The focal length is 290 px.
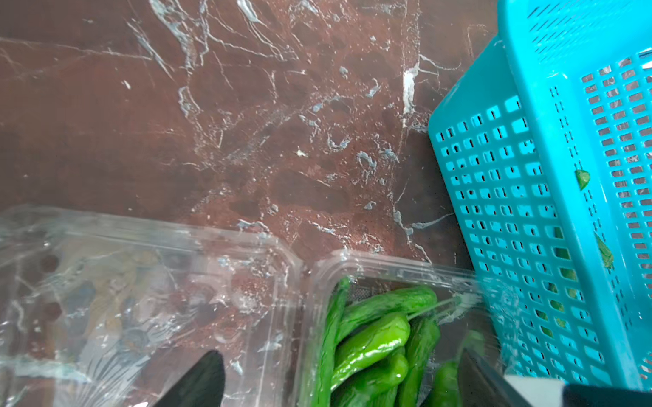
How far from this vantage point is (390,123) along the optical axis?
0.705ft

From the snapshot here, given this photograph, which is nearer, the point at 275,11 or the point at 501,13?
the point at 501,13

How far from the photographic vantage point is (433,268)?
0.217 m

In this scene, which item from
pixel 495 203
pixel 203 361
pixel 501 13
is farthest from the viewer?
pixel 495 203

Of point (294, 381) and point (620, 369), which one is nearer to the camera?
point (620, 369)

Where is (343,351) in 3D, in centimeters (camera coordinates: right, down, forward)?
(1.0, 7.9, 16.3)

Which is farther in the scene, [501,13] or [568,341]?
[568,341]

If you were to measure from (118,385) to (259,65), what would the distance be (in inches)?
7.23

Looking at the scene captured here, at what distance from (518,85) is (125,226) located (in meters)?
0.200

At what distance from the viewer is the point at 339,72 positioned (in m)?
0.205

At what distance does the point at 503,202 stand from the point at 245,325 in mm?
166

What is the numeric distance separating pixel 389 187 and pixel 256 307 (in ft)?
0.388

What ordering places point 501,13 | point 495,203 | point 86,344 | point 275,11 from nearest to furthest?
point 501,13, point 86,344, point 495,203, point 275,11

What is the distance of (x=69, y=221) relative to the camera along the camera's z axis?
0.488 feet

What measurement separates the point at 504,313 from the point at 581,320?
0.071m

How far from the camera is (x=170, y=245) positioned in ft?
0.531

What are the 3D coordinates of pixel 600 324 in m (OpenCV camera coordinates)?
(0.120, 0.049, 0.120)

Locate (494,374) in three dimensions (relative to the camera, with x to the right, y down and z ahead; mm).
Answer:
(47, 44, 78)

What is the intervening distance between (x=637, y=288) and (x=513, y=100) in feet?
1.040

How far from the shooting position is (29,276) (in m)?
0.142

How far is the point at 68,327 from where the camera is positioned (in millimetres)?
145

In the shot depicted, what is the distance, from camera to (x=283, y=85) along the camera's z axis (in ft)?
0.623

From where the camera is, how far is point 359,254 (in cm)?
19.8
